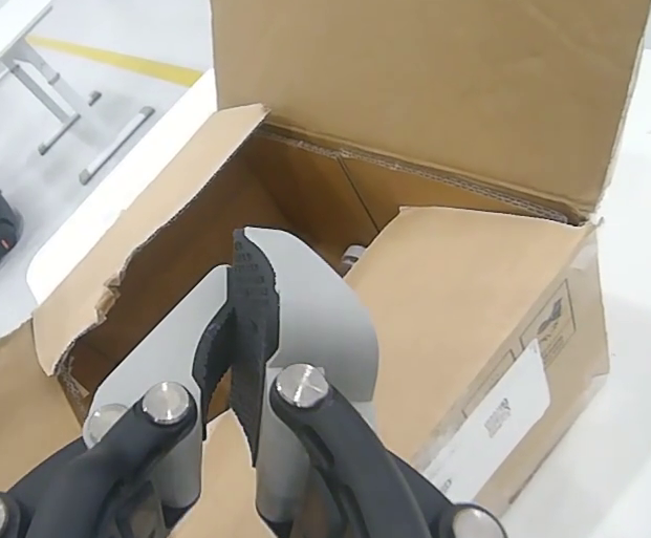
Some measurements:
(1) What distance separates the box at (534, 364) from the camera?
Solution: It's roughly 23.9 cm from the lens.
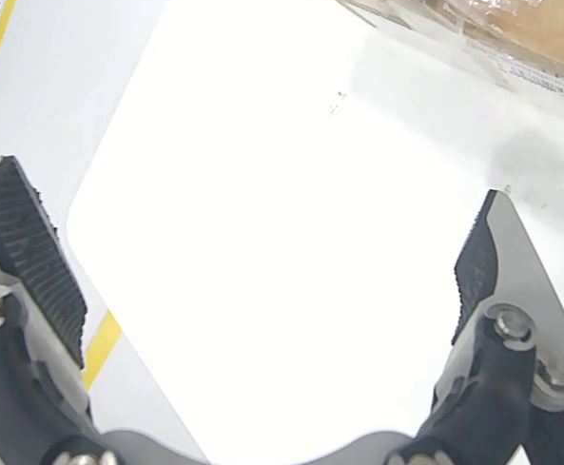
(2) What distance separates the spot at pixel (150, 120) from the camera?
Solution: It's roughly 56.7 cm from the lens.
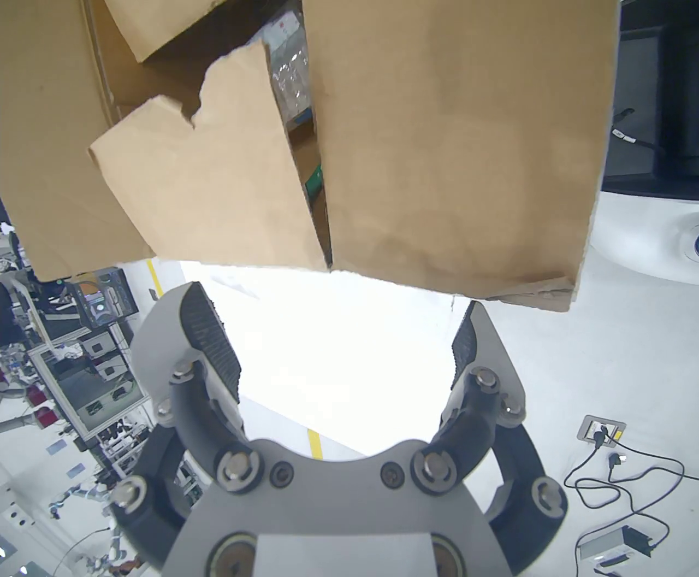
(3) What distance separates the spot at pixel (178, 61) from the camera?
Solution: It's roughly 27.2 cm from the lens.
